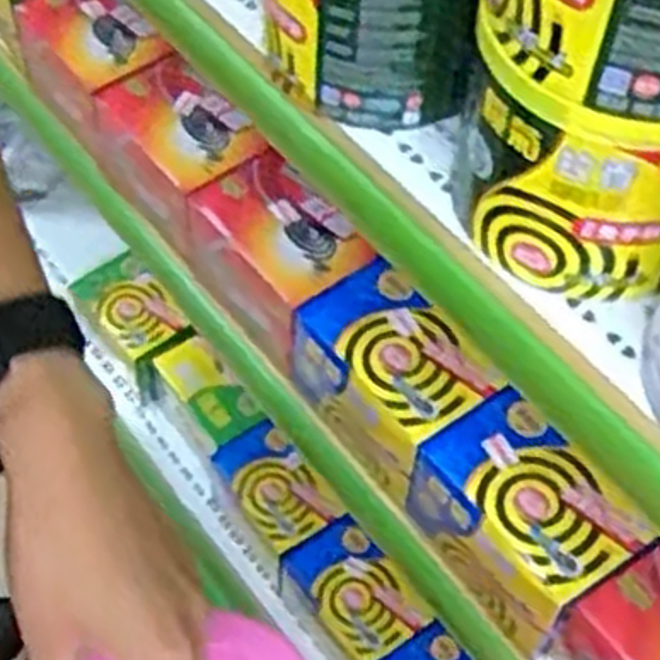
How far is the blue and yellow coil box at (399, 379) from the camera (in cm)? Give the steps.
Opposite edges: (319, 293), (442, 429)
Actual span ≈ 13.1 cm
Span in pixels = √((442 - 319)² + (429 - 293)²) = 183 px
Focal length ≈ 1140 px
Depth = focal length · actual span / span in pixels = 1140 · 13.1 / 183 = 81.6 cm
